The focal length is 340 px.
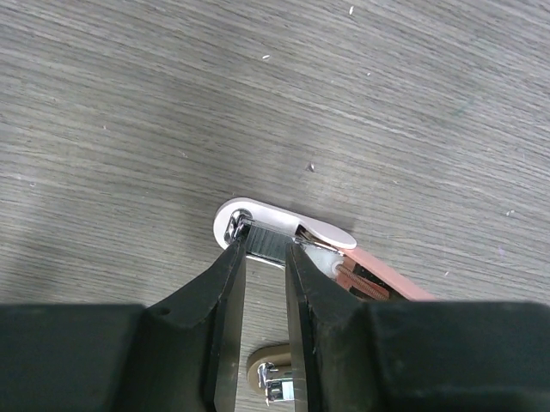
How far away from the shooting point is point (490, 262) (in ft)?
0.638

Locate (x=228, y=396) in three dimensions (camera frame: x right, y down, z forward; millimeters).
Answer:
(-11, 50, 90)

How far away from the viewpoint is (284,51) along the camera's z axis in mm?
149

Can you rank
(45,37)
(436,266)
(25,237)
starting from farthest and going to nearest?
(436,266) → (25,237) → (45,37)

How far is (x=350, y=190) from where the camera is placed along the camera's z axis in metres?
0.171

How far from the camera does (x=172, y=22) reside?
0.458 ft

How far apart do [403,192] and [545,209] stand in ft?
0.289

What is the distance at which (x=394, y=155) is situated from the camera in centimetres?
16.9

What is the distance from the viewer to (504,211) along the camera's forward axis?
18.6cm

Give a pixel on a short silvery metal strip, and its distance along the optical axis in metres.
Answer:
[267, 243], 0.164 metres

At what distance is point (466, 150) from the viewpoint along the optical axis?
173 millimetres

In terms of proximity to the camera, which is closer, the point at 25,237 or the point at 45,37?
the point at 45,37

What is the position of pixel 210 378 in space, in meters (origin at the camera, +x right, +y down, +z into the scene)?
(-0.012, 0.033, 0.066)

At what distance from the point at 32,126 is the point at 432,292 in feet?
0.723

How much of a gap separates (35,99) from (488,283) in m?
0.253

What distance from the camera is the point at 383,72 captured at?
156 mm

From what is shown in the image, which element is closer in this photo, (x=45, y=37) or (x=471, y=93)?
(x=45, y=37)

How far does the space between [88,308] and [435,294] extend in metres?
0.202
